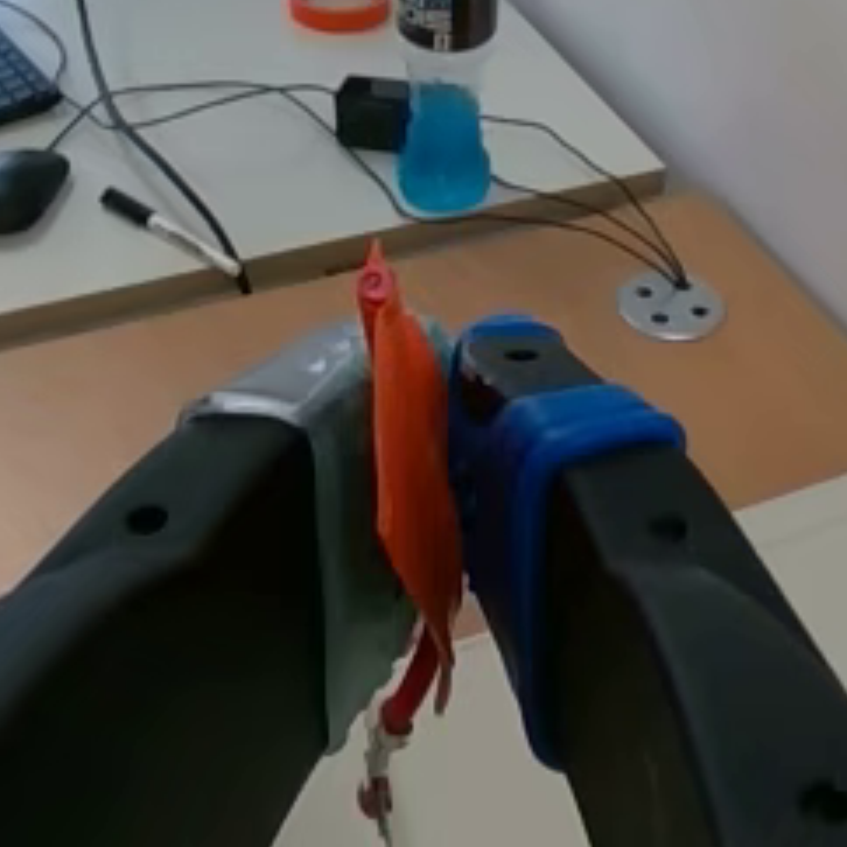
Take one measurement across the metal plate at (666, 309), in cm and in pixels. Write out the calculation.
Actual size ≈ 7.1 cm
Edges: (622, 297), (721, 321)
Size in pixels = √((721 - 622)² + (321 - 297)²) = 102 px
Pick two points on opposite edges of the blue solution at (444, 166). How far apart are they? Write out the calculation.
Actual size ≈ 9.2 cm
Edges: (444, 85), (444, 211)
Size in pixels = 211 - 85 = 126 px
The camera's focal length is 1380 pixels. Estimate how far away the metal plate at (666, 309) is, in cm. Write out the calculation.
Distance from the camera = focal length × actual size / size in pixels = 1380 × 7.1 / 102 = 96.1 cm
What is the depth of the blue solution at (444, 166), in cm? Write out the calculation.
Distance from the camera = focal length × actual size / size in pixels = 1380 × 9.2 / 126 = 100.8 cm
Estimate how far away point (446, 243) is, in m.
1.000
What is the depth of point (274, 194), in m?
1.007
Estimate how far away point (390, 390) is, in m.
0.112
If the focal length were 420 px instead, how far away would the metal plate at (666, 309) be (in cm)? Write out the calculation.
Distance from the camera = focal length × actual size / size in pixels = 420 × 7.1 / 102 = 29.2 cm
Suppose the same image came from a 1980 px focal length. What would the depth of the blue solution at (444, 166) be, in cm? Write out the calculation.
Distance from the camera = focal length × actual size / size in pixels = 1980 × 9.2 / 126 = 144.6 cm
